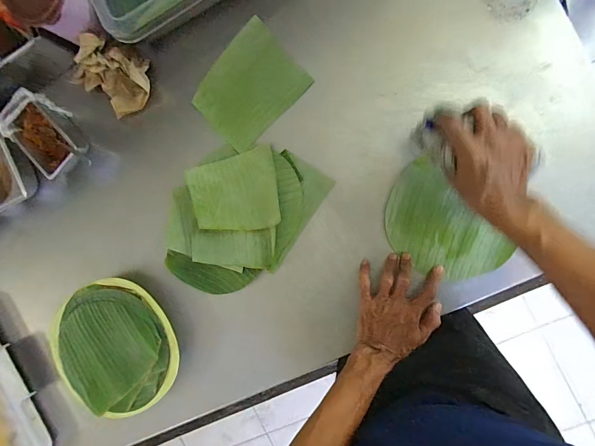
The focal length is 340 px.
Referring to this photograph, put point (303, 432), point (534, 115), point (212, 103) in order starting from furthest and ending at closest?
point (212, 103) → point (534, 115) → point (303, 432)

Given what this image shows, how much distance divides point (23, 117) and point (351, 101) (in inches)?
21.68

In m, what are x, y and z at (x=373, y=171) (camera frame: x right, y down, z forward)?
(0.118, -0.080, 0.521)

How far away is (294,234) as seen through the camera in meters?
0.54

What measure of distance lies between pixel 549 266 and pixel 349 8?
1.483 ft

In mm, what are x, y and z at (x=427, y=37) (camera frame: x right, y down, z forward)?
(196, -279, 504)

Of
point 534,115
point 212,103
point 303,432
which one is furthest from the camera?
point 212,103

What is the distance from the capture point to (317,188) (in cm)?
53.6

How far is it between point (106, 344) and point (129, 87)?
454 millimetres

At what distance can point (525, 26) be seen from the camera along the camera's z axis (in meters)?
0.47

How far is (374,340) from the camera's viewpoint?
0.50 metres

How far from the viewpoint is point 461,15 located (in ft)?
1.61

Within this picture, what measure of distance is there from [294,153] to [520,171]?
305mm

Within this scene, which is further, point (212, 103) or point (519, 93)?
point (212, 103)

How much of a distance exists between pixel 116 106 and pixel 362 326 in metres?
0.55

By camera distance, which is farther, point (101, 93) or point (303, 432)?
point (101, 93)

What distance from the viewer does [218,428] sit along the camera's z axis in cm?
160.8

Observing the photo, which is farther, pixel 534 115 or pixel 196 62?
pixel 196 62

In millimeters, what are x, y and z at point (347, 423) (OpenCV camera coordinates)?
(63, 250, 418)

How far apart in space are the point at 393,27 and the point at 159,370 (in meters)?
0.68

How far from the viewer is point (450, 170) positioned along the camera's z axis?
1.314ft

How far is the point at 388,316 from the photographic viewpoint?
1.613 ft

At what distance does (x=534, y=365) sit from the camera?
1493 mm
